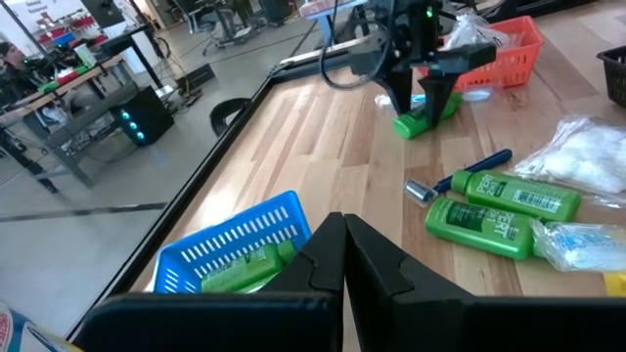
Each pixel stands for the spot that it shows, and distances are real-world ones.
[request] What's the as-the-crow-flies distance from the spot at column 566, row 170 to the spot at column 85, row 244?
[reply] roughly 9.2 ft
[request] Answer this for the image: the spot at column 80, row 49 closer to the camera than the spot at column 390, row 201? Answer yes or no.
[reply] no
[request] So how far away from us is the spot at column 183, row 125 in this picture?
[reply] roughly 12.0 ft
